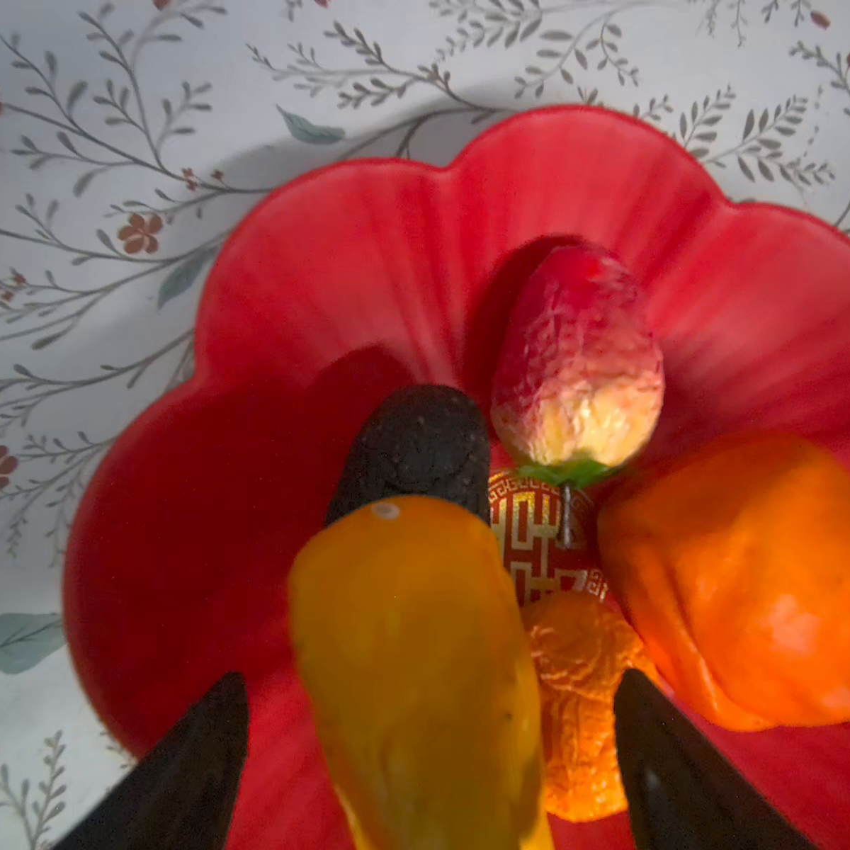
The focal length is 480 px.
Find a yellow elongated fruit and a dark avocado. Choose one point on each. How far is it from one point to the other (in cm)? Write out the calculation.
Yellow elongated fruit: pixel (411, 663), depth: about 7.4 cm
Dark avocado: pixel (415, 448), depth: about 12.9 cm
Offset across the image: about 2.8 cm
Depth offset = 12.9 - 7.4 = 5.5 cm
Straight-line distance = sqrt(offset across the image^2 + depth offset^2) = sqrt(2.8^2 + 5.5^2) = 6.2 cm
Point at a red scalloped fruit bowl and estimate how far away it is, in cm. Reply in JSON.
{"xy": [374, 243], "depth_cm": 14.2}
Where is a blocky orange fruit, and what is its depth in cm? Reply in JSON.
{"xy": [763, 581], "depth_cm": 11.2}
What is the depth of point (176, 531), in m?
0.126
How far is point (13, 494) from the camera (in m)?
0.159
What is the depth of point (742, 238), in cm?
15.0
